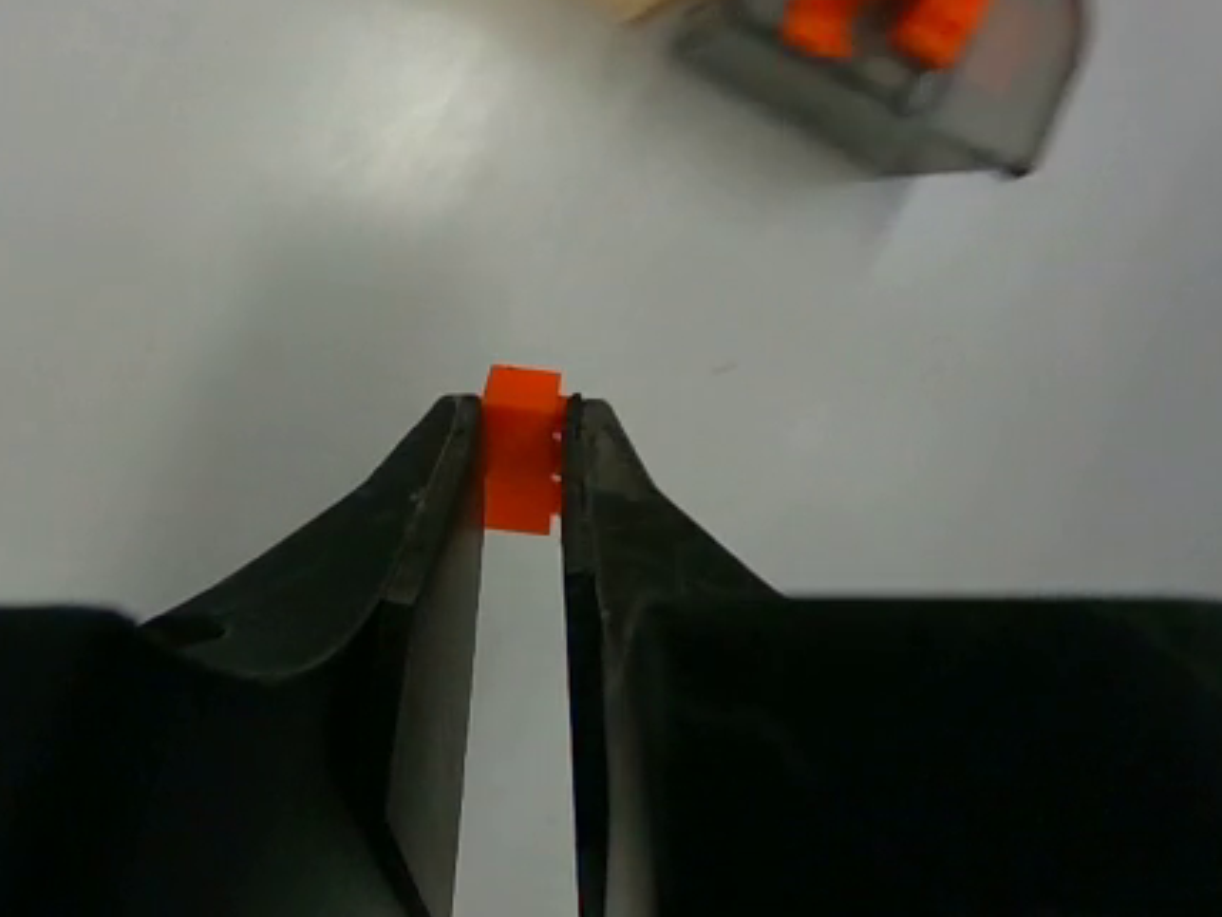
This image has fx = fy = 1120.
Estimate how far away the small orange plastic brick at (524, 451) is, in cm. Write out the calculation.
True size: about 2.2 cm
Edge pixels: (524, 368), (524, 533)
Size in the image = 533 - 368 = 165 px
Distance from the camera = focal length * true size / size in the image = 1120 * 2.2 / 165 = 14.9 cm
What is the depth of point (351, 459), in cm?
28.4
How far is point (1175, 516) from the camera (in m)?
0.329
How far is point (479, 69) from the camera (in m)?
0.287
